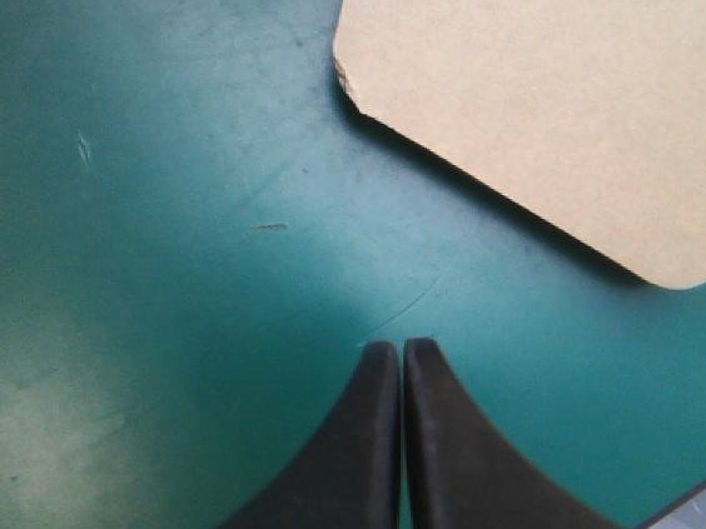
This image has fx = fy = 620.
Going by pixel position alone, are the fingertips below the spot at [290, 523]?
no
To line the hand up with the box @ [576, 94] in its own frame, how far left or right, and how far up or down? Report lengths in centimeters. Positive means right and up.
[+5.3, +4.3]
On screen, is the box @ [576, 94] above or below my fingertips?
above
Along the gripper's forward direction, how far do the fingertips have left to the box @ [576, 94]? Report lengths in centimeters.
8.4
